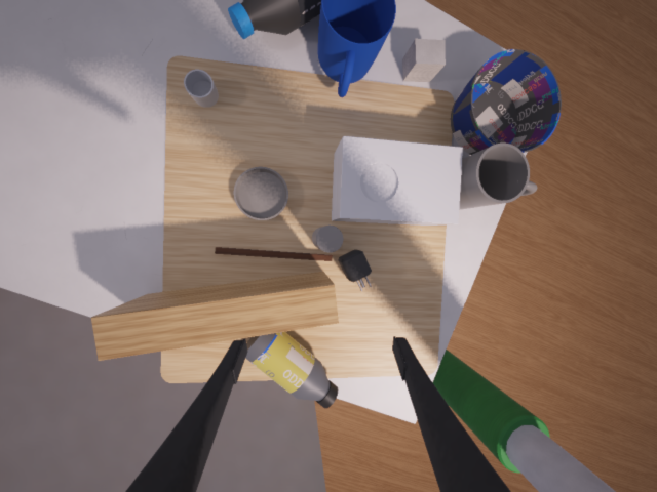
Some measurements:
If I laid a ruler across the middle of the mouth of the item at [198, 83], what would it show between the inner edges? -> 2.9 cm
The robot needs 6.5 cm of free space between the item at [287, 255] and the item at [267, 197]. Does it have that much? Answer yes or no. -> no
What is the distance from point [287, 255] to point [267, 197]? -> 8.1 cm
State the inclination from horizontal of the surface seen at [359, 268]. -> 1 deg
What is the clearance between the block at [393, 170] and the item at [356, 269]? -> 3.7 cm
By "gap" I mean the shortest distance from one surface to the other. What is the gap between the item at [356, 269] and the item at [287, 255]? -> 0.8 cm
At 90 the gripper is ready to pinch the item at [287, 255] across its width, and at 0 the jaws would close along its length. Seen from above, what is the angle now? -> 5 deg
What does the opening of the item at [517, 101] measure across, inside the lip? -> 12.2 cm
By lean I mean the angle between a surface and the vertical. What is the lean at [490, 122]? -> 90 deg
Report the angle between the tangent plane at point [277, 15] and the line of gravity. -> 23 deg
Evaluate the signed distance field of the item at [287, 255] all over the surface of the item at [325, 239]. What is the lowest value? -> 0.7 cm
